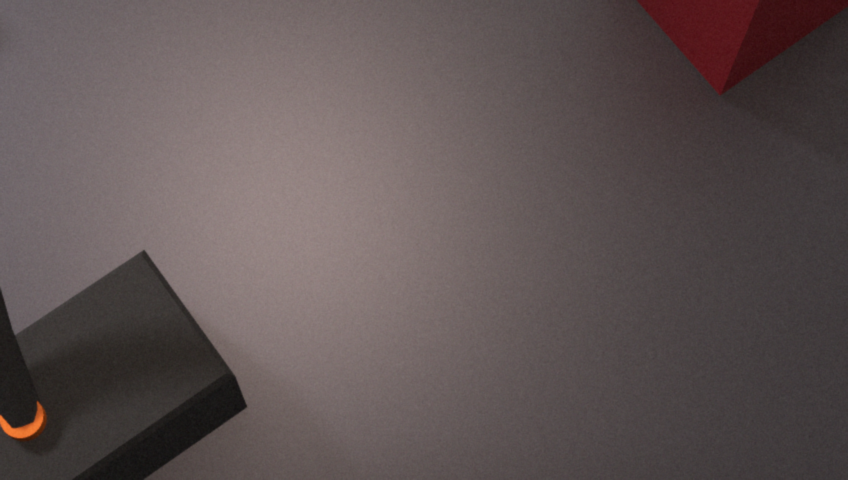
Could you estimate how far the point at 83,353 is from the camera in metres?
0.547

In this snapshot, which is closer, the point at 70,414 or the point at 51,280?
the point at 70,414

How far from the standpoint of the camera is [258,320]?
1.967 ft

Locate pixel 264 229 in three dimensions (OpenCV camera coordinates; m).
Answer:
(-0.060, -0.004, 0.612)

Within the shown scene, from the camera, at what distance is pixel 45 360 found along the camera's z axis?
546 millimetres

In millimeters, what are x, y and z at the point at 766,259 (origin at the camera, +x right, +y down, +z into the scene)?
(127, 7, 609)

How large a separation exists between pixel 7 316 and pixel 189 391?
64mm

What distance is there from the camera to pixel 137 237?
61.0cm

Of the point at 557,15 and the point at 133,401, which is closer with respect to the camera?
the point at 133,401

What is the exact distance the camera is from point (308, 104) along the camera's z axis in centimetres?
62.9

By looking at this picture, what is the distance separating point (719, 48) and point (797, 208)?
0.067 metres

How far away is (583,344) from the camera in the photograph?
0.597 meters

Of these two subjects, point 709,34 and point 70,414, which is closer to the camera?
point 70,414

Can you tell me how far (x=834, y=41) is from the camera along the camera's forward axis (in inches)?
25.18

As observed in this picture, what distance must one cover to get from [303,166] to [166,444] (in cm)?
12.2

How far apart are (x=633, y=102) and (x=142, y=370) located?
0.710 feet

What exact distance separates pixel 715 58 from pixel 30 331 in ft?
0.879

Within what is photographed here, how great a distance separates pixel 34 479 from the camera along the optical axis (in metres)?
0.532

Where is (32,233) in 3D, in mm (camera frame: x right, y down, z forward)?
(-146, -2, 611)

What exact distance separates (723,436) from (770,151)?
0.372 feet

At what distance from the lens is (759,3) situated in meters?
0.560
